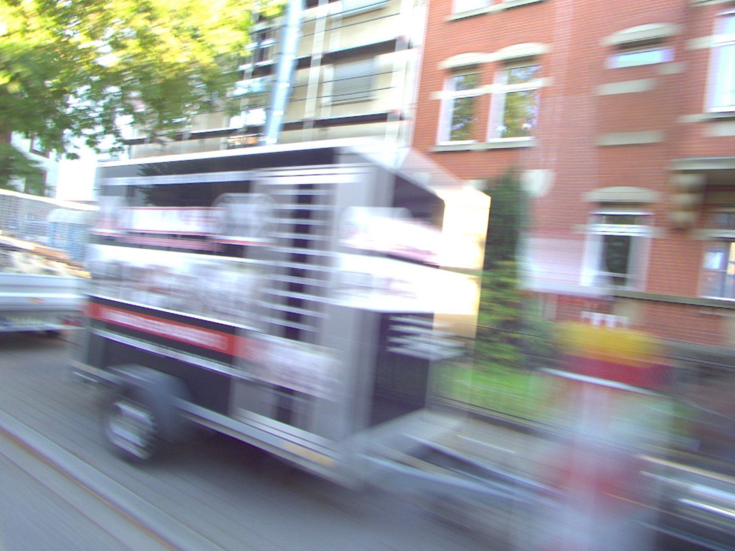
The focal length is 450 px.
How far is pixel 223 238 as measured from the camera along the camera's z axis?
320 centimetres

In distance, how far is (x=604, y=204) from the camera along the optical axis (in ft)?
34.6

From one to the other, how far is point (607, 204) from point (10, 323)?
1141 cm

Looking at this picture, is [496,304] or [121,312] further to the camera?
[496,304]

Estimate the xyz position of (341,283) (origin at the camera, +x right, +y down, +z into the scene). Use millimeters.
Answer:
(-147, 44, 2613)

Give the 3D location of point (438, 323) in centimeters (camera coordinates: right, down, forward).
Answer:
(57, 37, 362)

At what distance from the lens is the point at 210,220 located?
133 inches

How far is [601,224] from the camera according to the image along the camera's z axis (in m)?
10.6

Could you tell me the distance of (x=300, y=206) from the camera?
9.27ft

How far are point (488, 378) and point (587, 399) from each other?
1505mm

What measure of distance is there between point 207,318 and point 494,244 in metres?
7.42

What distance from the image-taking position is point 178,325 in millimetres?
3477

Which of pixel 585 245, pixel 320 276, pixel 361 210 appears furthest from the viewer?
pixel 585 245

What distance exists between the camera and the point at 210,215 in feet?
11.0

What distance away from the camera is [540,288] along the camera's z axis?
9.48 metres

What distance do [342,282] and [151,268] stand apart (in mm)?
1912

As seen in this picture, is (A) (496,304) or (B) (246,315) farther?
(A) (496,304)

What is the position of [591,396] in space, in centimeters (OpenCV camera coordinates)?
(352, 183, 694)

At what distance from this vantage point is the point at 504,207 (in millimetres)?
9117

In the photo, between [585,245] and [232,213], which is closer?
[232,213]

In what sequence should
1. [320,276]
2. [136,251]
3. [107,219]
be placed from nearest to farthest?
[320,276], [136,251], [107,219]

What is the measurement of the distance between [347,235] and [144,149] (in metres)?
21.7

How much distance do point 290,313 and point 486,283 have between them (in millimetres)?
7457
